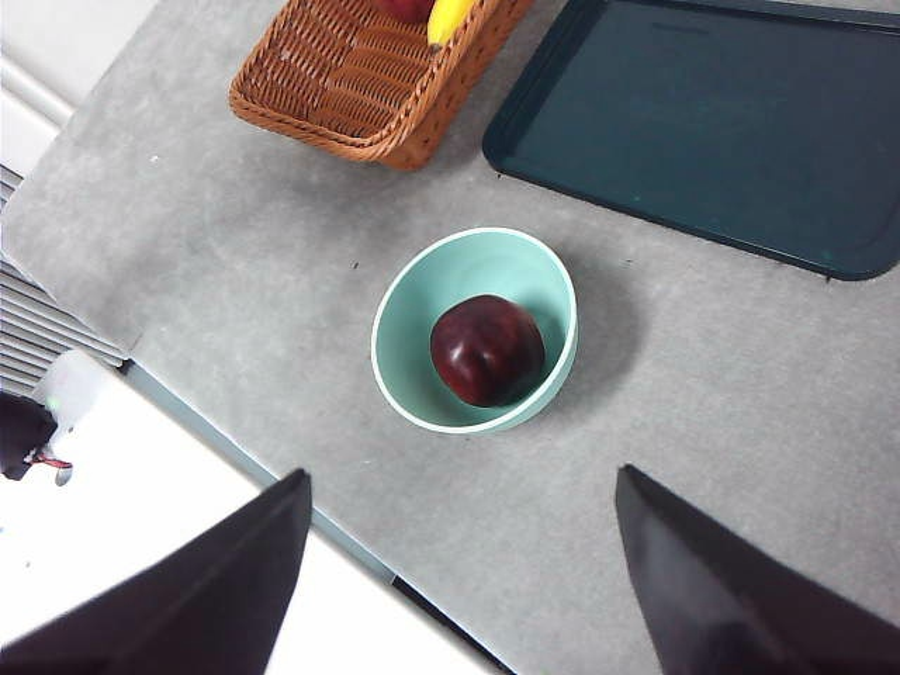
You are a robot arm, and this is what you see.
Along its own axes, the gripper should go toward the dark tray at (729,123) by 160 mm to the right and 53 mm up.
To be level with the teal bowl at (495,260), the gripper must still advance 248 mm.
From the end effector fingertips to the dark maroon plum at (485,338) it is 208 mm.
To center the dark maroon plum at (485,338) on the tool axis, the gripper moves 12 mm to the right and 48 mm down.
